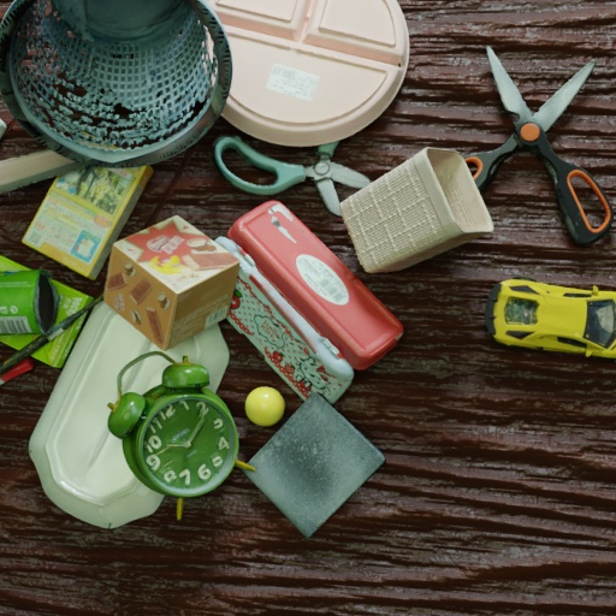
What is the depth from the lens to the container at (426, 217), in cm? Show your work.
Edge pixels: (349, 234), (475, 183)
Actual size across the line of sight ≈ 13.3 cm
Size in the image = √((475 - 349)² + (234 - 183)²) = 136 px
Focal length ≈ 1100 px
Depth = focal length × actual size / size in the image = 1100 × 13.3 / 136 = 107.6 cm
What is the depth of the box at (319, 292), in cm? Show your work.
Edge pixels: (231, 226), (367, 369)
Actual size across the line of sight ≈ 20.2 cm
Size in the image = √((367 - 231)² + (369 - 226)²) = 197 px
Depth = focal length × actual size / size in the image = 1100 × 20.2 / 197 = 112.8 cm
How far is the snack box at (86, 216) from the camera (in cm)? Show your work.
Edge pixels: (147, 166), (88, 278)
Actual size across the line of sight ≈ 13.8 cm
Size in the image = √((147 - 88)² + (278 - 166)²) = 127 px
Depth = focal length × actual size / size in the image = 1100 × 13.8 / 127 = 119.5 cm
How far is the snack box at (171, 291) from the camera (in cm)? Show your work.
Edge pixels: (116, 241), (215, 323)
Actual size across the line of sight ≈ 12.9 cm
Size in the image = √((215 - 116)² + (323 - 241)²) = 129 px
Depth = focal length × actual size / size in the image = 1100 × 12.9 / 129 = 110.0 cm
